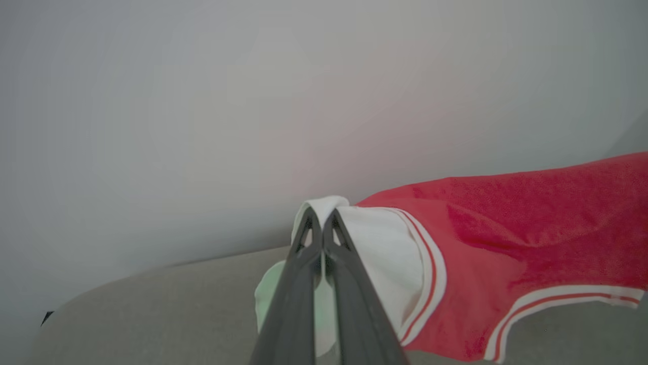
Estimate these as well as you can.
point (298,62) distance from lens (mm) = 258
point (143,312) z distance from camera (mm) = 282
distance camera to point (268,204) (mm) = 377
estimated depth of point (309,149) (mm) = 315
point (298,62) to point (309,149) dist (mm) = 103
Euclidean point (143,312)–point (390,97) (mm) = 379
